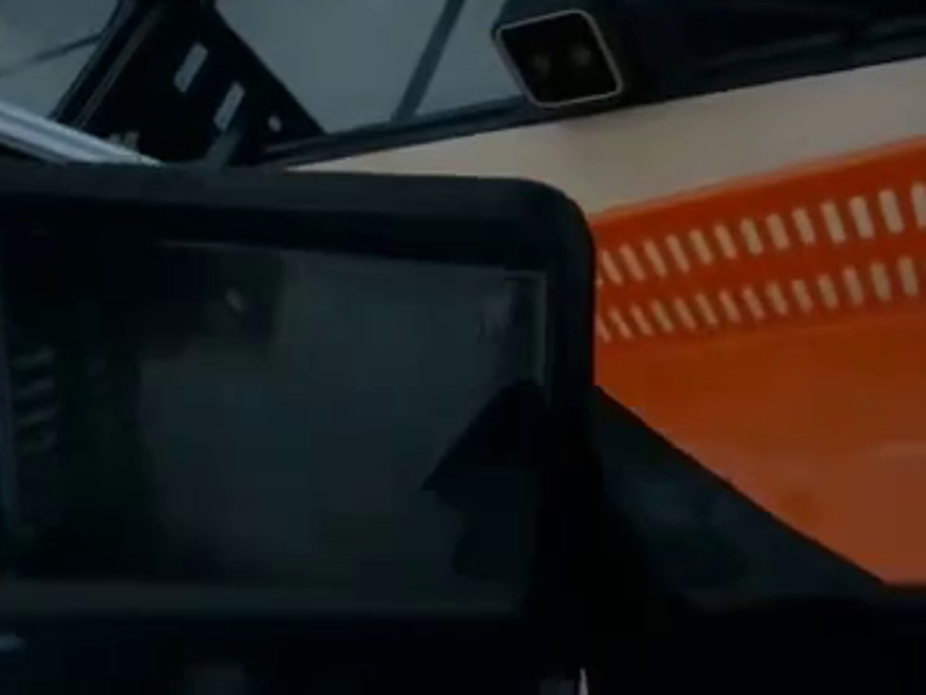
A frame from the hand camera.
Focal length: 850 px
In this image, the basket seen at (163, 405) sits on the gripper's left.
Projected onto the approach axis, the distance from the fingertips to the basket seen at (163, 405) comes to 0.039m.
